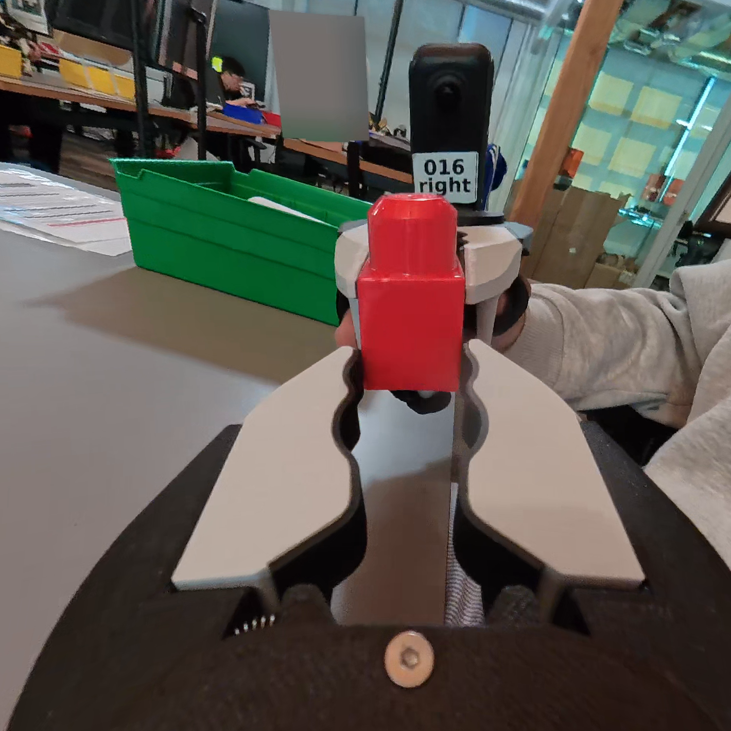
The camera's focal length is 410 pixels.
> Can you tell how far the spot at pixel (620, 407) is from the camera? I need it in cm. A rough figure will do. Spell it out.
Thirty-eight centimetres
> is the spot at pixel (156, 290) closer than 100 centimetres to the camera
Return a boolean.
True
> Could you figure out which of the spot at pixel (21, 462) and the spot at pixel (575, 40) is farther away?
The spot at pixel (575, 40)
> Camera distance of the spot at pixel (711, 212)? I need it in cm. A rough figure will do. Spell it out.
Sixty-three centimetres
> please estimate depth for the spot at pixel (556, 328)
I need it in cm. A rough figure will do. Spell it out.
Thirty-four centimetres
